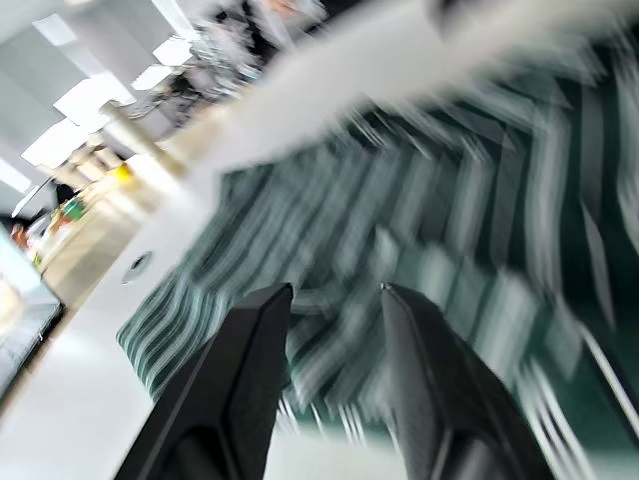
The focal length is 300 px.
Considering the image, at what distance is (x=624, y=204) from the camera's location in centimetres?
12.8

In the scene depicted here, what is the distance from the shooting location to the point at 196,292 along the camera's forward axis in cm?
27.3

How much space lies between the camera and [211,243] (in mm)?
313

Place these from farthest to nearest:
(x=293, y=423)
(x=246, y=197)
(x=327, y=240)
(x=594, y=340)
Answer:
(x=246, y=197), (x=327, y=240), (x=293, y=423), (x=594, y=340)

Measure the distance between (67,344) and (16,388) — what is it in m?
0.122

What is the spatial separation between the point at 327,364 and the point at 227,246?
18.0cm

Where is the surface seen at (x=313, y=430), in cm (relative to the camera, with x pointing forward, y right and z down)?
(14.4, -0.7, 8.1)

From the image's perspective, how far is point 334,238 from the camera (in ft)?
0.710

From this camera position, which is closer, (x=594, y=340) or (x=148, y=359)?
(x=594, y=340)

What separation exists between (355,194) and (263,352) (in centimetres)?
18.3

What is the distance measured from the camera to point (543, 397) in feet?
0.350

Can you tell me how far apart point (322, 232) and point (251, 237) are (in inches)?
3.33

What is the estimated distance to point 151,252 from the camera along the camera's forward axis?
394 mm

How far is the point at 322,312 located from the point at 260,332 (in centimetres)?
11.1

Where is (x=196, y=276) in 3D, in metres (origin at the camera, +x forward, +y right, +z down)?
(0.289, -0.125, 0.015)

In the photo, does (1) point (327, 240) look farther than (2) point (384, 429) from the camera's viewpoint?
Yes

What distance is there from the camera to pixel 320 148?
0.309 metres

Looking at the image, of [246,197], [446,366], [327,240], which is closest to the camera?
[446,366]

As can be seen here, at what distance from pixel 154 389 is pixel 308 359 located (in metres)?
0.139

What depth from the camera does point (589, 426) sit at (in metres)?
0.096

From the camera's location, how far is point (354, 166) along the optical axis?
25.8cm

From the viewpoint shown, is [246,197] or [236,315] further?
[246,197]

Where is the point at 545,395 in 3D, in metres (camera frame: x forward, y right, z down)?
(0.107, 0.077, 0.047)
